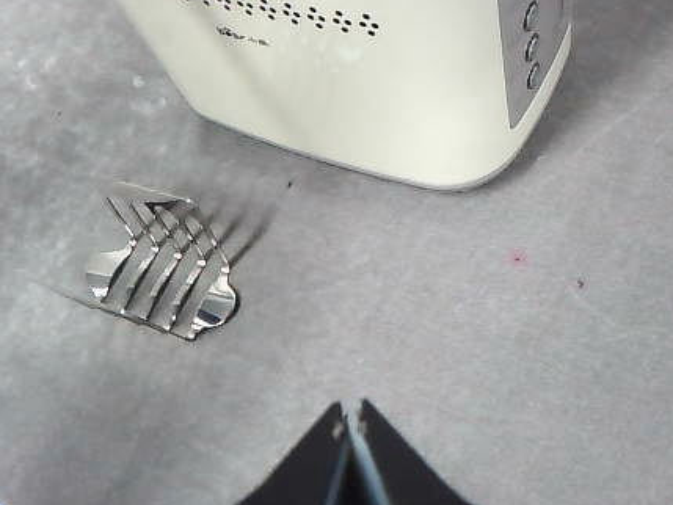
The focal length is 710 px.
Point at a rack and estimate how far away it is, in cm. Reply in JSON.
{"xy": [163, 262], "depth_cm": 46.3}
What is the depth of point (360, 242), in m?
0.43
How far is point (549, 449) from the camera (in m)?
0.35
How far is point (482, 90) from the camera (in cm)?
34.5
